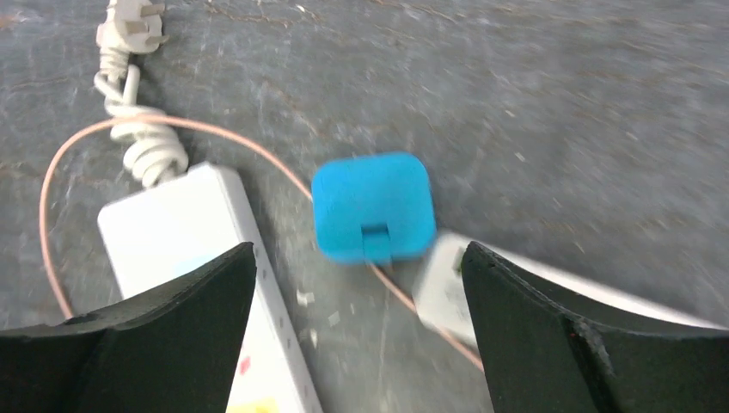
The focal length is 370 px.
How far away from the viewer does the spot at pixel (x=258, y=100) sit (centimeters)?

23.1 cm.

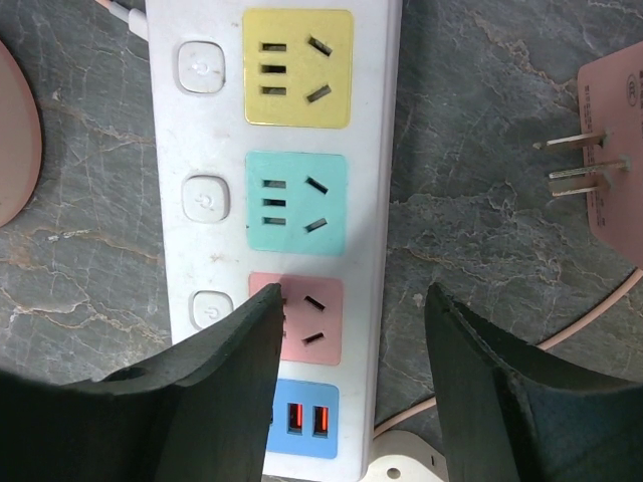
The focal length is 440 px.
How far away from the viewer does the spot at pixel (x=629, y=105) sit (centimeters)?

10.5 cm.

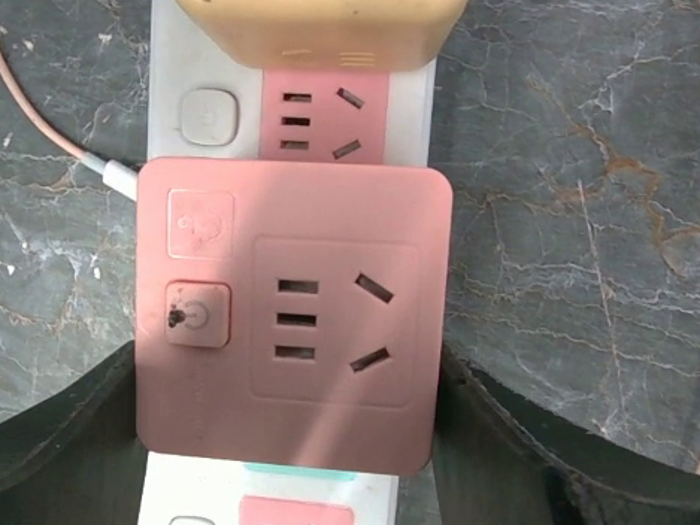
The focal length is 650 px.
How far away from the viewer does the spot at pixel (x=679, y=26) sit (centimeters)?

19.8 cm.

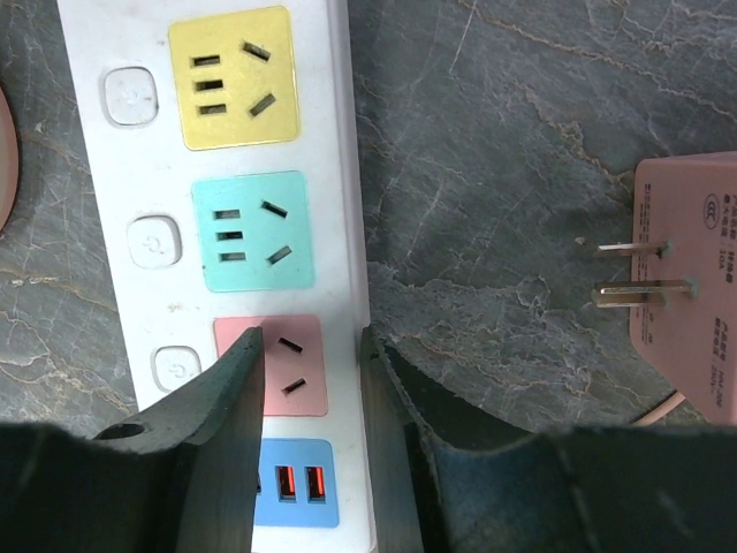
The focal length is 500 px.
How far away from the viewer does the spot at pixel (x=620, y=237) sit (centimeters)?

16.5 cm.

